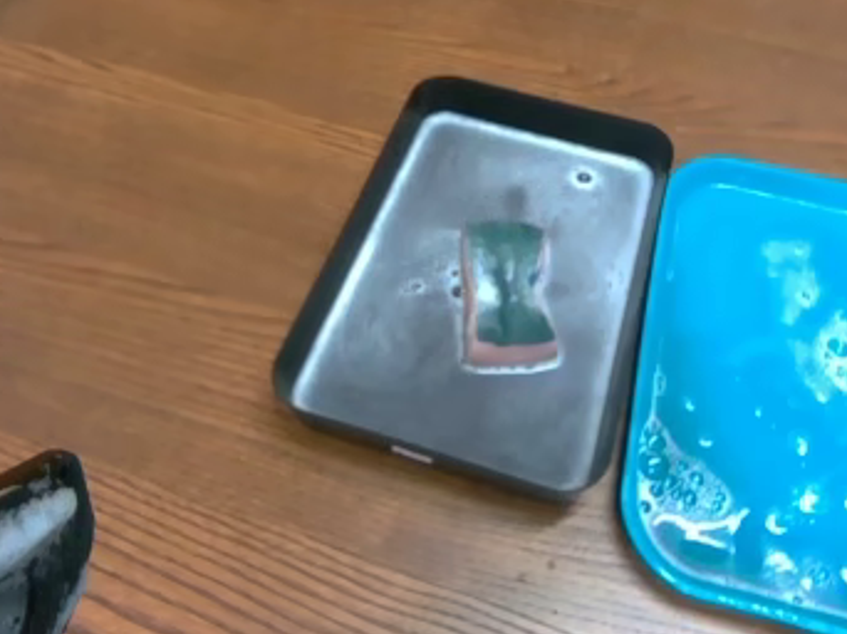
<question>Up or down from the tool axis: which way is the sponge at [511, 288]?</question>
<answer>down</answer>
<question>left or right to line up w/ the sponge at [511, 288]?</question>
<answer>right</answer>
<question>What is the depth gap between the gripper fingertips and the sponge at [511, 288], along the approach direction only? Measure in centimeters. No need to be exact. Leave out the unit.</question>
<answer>36</answer>
